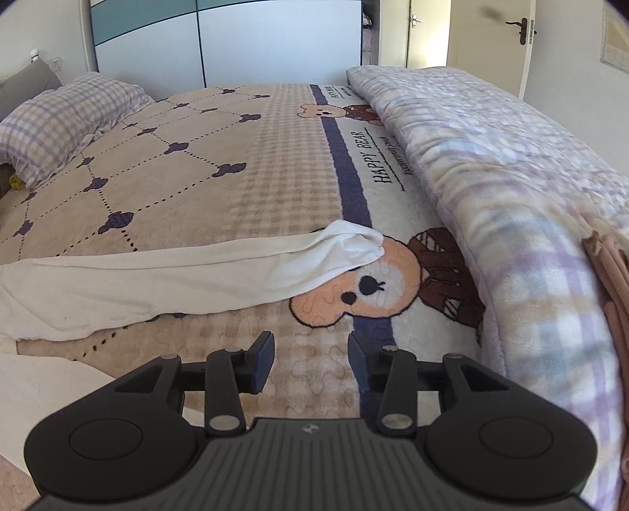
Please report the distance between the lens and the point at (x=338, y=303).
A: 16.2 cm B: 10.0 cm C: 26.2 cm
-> C
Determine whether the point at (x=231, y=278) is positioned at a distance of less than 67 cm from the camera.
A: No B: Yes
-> B
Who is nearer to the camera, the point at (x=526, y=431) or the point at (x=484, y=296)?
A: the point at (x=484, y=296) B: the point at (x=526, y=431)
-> B
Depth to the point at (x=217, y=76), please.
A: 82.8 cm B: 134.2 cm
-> B
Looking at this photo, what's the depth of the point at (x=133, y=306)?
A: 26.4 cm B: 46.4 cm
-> A
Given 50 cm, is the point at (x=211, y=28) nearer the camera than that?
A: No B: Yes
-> A
